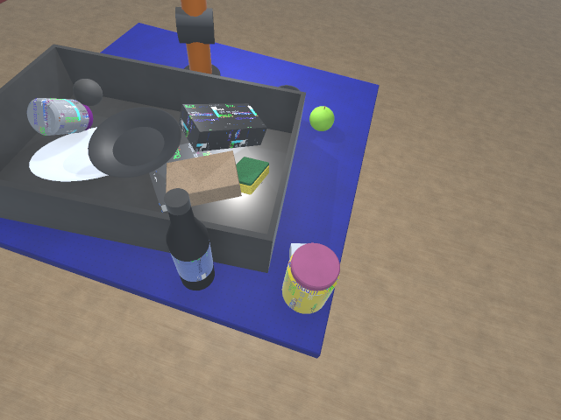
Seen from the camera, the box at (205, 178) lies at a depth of 577 millimeters.
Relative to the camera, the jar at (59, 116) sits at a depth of 635 millimeters.
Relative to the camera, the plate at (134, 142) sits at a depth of 642 millimeters.
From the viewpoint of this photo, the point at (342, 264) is 1396 millimeters away.
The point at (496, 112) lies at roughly 2170 millimeters from the camera.
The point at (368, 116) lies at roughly 897 millimeters from the camera.
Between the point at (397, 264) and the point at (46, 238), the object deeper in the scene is the point at (397, 264).
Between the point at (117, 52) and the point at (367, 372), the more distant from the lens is the point at (367, 372).
